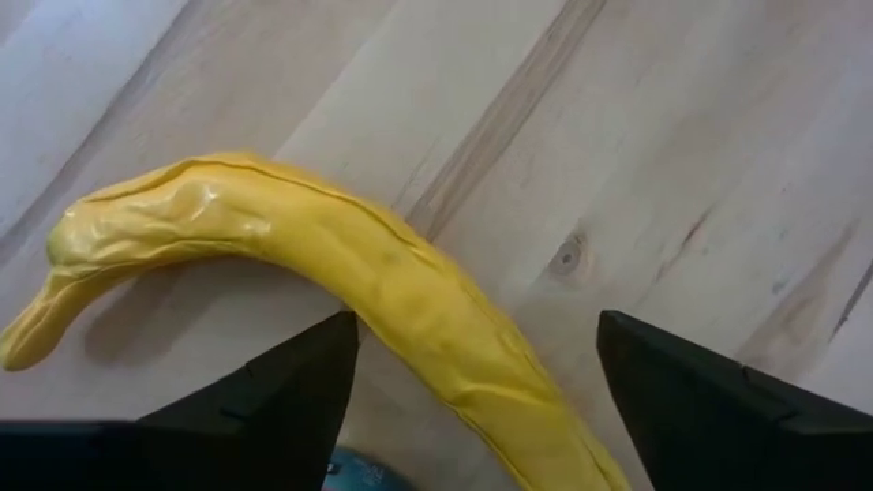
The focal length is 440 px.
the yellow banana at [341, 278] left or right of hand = left
